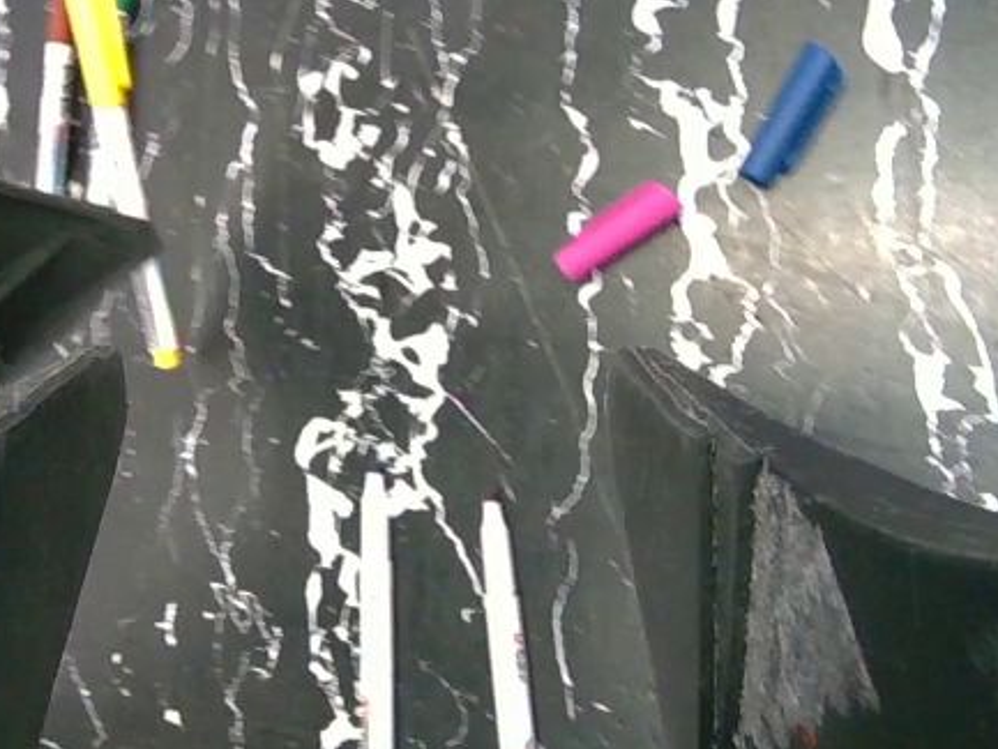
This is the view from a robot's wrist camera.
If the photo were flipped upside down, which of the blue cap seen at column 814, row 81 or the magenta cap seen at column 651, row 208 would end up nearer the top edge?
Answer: the magenta cap
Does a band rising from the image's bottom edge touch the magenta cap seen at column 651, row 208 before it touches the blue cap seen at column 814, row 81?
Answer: yes
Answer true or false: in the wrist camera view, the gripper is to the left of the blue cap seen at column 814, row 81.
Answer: true
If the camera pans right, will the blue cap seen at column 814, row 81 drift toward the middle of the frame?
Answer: yes
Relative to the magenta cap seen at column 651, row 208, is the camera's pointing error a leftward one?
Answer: yes
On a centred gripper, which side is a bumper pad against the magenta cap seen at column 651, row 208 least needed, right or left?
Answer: left
